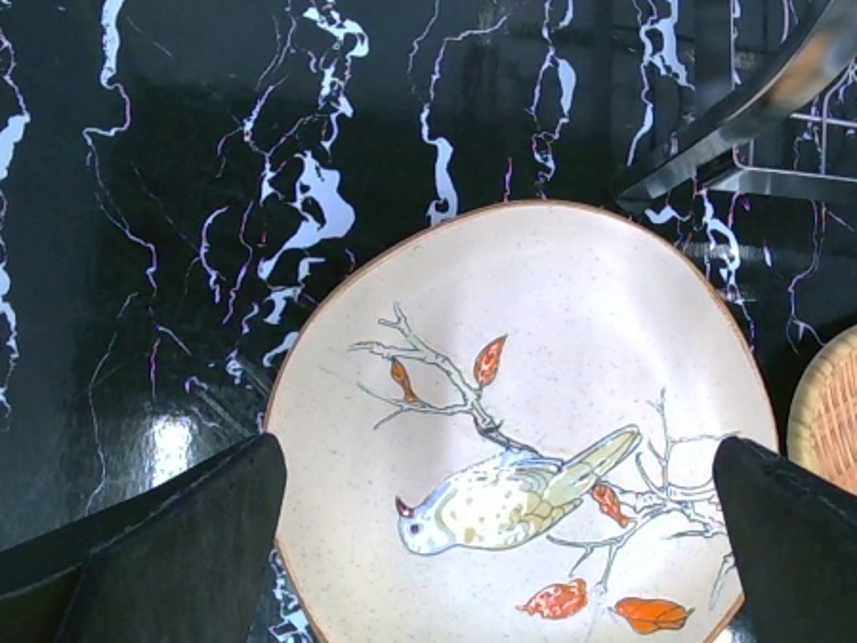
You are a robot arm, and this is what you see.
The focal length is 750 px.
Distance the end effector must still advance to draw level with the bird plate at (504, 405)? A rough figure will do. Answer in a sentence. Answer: Projected onto the approach axis, the distance from the fingertips to the bird plate comes to 4 in.
